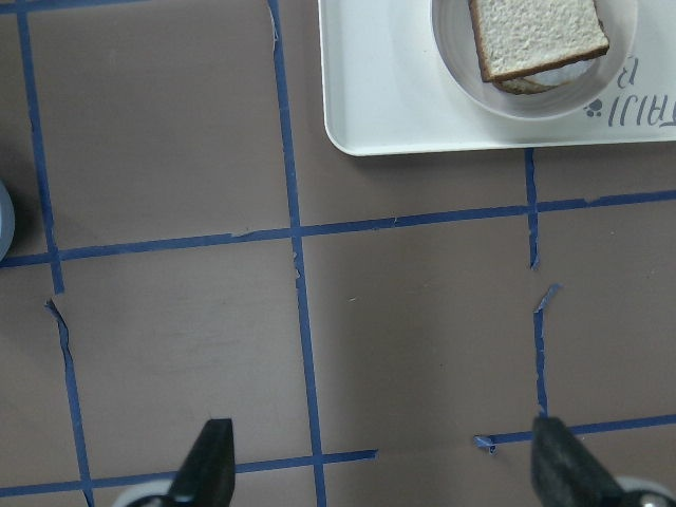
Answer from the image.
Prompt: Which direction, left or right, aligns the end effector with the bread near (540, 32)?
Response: right

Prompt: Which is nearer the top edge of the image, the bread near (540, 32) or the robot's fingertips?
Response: the bread near (540, 32)

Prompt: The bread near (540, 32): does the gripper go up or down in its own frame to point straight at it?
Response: up

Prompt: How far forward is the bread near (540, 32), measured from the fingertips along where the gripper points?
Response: 30.8 centimetres

